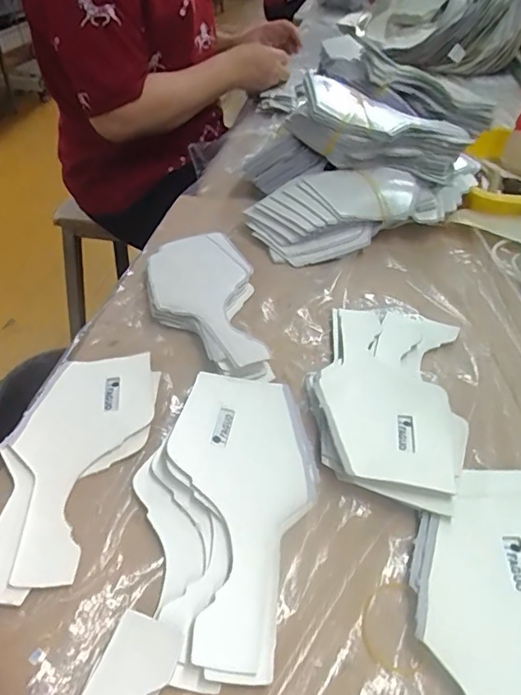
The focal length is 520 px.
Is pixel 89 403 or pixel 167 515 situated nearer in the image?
pixel 167 515

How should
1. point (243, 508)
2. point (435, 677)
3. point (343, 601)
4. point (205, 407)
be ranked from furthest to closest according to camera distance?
1. point (205, 407)
2. point (243, 508)
3. point (343, 601)
4. point (435, 677)

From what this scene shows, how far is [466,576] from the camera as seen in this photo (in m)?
0.302

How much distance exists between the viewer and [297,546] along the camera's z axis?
0.318 metres

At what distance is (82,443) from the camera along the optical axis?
0.370 metres

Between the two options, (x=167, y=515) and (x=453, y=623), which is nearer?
(x=453, y=623)

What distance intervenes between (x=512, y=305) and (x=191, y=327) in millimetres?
301

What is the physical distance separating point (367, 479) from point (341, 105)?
1.500ft

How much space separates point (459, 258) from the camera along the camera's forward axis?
0.568 m

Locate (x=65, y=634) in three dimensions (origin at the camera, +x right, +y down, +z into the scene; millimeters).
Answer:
(-104, 152, 274)

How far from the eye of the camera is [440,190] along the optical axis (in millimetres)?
572

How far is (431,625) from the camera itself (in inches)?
11.09

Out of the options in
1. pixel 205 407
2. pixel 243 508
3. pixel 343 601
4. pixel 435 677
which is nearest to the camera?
pixel 435 677

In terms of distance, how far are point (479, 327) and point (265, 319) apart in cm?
19.6

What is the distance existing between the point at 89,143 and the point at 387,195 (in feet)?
1.714

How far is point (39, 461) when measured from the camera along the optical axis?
35.4 centimetres

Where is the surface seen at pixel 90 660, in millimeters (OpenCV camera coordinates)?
(-89, 165, 272)

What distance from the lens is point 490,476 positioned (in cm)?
34.7

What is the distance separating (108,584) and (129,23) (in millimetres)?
773

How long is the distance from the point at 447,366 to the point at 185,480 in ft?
0.777

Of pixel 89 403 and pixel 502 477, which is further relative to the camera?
pixel 89 403

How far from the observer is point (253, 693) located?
0.260 meters

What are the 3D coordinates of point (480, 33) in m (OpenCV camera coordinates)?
(0.356, -0.509, 0.836)
